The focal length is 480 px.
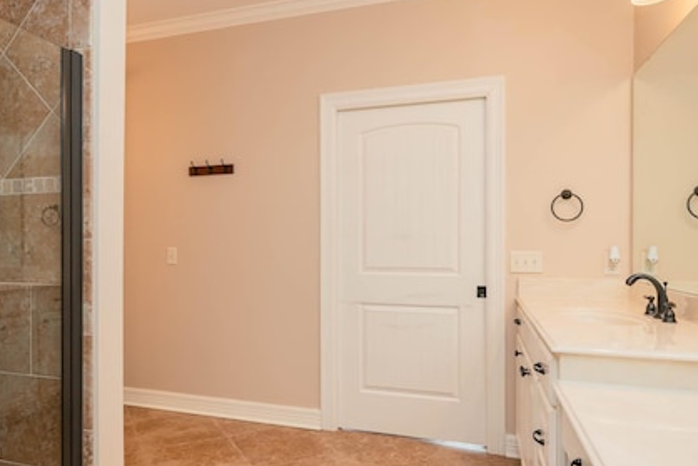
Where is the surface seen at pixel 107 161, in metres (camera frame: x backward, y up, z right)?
(-1.64, 0.26, -0.86)

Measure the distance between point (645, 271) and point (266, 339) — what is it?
2.16 meters

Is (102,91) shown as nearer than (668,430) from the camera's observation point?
No

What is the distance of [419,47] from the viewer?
9.47ft

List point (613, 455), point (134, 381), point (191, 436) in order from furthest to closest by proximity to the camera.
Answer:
1. point (134, 381)
2. point (191, 436)
3. point (613, 455)

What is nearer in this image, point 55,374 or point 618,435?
point 618,435

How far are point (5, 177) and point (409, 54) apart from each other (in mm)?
2212

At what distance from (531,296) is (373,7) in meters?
1.93

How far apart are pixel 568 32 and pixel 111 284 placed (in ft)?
8.59

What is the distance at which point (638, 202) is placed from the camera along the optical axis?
2.59 metres

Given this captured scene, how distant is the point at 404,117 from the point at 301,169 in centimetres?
71

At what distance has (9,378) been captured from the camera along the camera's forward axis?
1.64 m

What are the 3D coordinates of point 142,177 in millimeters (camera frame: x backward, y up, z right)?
(-3333, 396, -1486)

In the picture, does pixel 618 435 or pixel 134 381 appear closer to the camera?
pixel 618 435

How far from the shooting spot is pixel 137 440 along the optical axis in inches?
110

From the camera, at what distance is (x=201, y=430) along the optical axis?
2.96 m

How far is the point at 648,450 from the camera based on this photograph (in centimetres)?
100

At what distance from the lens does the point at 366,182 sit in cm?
300

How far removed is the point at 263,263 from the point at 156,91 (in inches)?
57.4

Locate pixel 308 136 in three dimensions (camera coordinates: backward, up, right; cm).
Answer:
(-305, 62, -27)

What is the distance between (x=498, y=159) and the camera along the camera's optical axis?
2767 mm

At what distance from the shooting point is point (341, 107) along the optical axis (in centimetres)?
300

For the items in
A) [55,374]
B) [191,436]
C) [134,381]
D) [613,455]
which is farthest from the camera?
[134,381]
